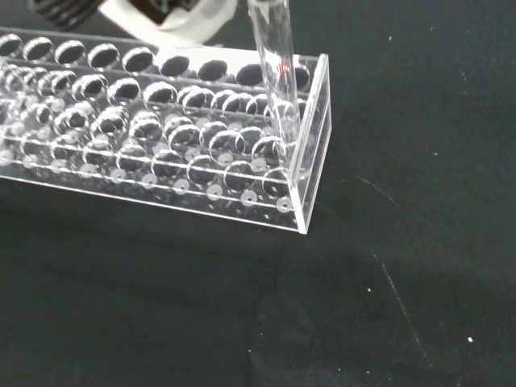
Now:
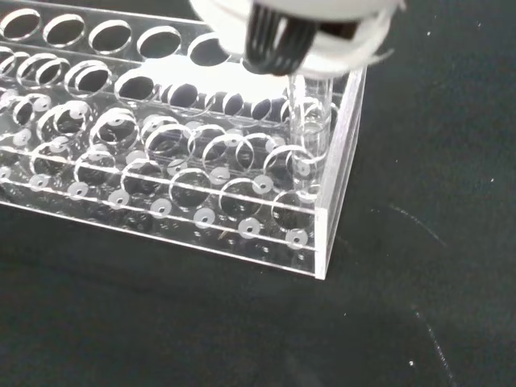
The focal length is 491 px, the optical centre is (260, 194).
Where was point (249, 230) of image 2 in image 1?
[249, 199]
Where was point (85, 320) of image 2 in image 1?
[131, 270]
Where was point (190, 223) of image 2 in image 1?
[204, 196]
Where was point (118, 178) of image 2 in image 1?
[149, 165]
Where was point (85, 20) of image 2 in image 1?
[118, 49]
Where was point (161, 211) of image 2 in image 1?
[182, 188]
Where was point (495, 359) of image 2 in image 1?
[431, 285]
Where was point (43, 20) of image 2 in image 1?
[87, 49]
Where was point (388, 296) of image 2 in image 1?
[353, 243]
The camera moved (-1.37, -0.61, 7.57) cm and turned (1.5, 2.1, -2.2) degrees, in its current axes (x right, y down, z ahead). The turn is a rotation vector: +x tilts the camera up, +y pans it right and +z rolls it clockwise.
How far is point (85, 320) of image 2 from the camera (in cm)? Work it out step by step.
In image 1: (131, 270)
Lens distortion: small
Corrected for the turn = (131, 270) rotated by (-1.5, -2.1, 2.2) degrees = (108, 279)
Disparity in y = 279 - 320 = -41 px
Pixels from centre = 279 - 194 = 85 px
Depth = (focal length * move down - pixels from centre * move ahead) / disparity = (491 * (-0.61) - 85 * 7.57) / (-41) = (-299.51 - 643.45) / (-41) = -942.96 / (-41) = 23.0 cm
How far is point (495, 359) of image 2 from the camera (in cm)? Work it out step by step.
In image 1: (431, 285)
Lens distortion: small
Corrected for the turn = (431, 285) rotated by (-1.5, -2.1, 2.2) degrees = (408, 303)
Disparity in x = 408 - 495 = -87 px
Pixels from centre = 408 - 260 = 148 px
Depth = (focal length * move right - pixels from centre * move ahead) / disparity = (491 * (-1.37) - 148 * 7.57) / (-87) = (-672.67 - 1120.36) / (-87) = -1793.03 / (-87) = 20.6 cm
